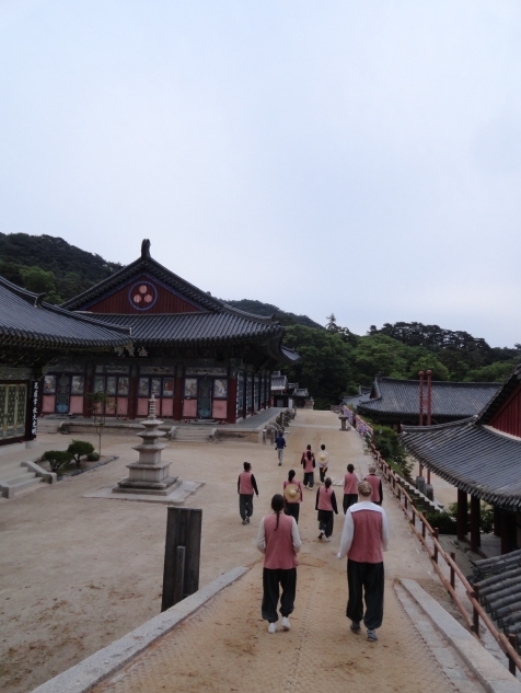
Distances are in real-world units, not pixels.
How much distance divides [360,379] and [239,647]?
73861 millimetres

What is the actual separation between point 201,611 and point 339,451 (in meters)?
19.1

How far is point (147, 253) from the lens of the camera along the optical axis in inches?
1198

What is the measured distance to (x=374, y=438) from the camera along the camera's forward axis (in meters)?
22.7

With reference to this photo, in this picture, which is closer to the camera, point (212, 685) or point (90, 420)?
point (212, 685)

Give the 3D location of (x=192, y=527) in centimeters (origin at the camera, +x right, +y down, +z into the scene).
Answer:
(-95, 250, 662)

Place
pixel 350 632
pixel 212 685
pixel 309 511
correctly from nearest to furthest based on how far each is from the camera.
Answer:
pixel 212 685, pixel 350 632, pixel 309 511

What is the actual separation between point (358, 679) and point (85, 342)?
49.6 feet

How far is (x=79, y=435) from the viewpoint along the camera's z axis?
26.1 meters

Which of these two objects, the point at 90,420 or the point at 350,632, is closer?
the point at 350,632

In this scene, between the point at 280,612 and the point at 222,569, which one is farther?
the point at 222,569

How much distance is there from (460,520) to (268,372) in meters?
30.0

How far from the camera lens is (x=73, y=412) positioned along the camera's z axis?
95.5 feet

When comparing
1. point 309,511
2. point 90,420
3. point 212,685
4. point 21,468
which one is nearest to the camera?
point 212,685

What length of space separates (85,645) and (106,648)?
1.82 meters

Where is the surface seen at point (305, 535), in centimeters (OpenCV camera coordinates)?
(99, 412, 1039)

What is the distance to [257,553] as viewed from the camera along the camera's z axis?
362 inches

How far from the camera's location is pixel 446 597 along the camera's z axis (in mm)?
7668

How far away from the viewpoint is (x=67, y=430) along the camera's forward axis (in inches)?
1043

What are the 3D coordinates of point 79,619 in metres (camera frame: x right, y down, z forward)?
(-2.49, 3.75, 6.57)

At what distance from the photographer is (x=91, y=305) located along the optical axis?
31745mm

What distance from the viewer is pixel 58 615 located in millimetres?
6636

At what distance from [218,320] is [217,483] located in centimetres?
1491
